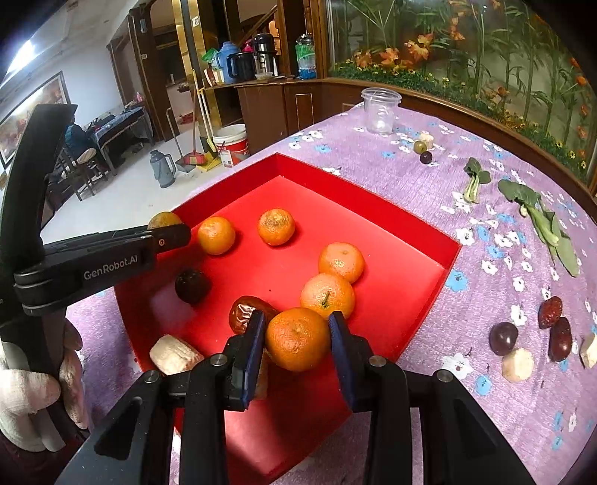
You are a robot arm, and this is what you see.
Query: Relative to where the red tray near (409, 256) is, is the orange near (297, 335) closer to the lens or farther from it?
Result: Closer
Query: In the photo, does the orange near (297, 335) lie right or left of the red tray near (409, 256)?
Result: Left
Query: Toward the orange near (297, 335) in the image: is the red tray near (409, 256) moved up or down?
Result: Down
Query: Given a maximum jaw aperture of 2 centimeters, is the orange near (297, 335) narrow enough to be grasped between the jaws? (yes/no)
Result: No
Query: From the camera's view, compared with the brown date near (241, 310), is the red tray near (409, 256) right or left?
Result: Right
